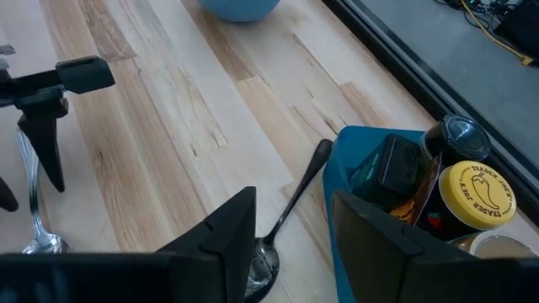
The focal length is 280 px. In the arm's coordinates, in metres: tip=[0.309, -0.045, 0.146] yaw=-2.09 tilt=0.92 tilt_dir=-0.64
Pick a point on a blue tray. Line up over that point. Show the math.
Blue tray: pixel (352, 146)
Spot straight below the gripper: (257, 263)
Error right in the image ~ 0.090 m
Error up in the image ~ 0.107 m
Image right, in the arm's axes = (cos(yaw), sin(yaw)) = (cos(-2.09), sin(-2.09)) = (-0.496, -0.868)
Image up, in the arm's axes = (-sin(yaw), cos(yaw)) = (0.868, -0.496)
Move = error right * image right + error up * image up = 0.090 * (-0.496, -0.868) + 0.107 * (0.868, -0.496) = (0.048, -0.131) m
Goal = tip + move = (0.309, -0.045) + (0.048, -0.131) = (0.357, -0.176) m
Length of the move = sqrt(0.048**2 + (-0.131)**2) = 0.140 m
Lined up already (within 0.02 m)? 0.140 >= 0.02, so no
